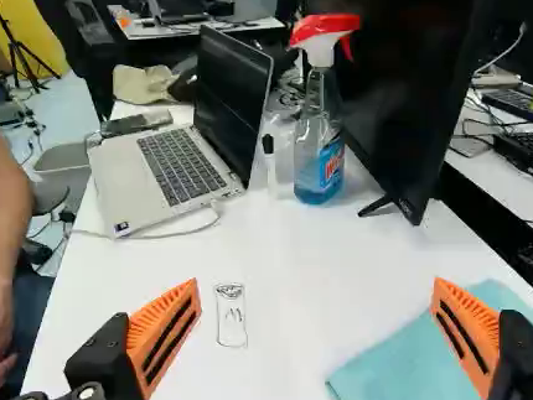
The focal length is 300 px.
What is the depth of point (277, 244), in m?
0.44
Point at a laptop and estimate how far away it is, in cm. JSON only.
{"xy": [158, 176], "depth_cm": 55.2}
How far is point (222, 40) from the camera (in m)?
0.55
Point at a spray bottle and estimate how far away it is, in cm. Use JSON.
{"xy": [317, 34], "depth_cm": 36.0}
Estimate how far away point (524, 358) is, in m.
0.10
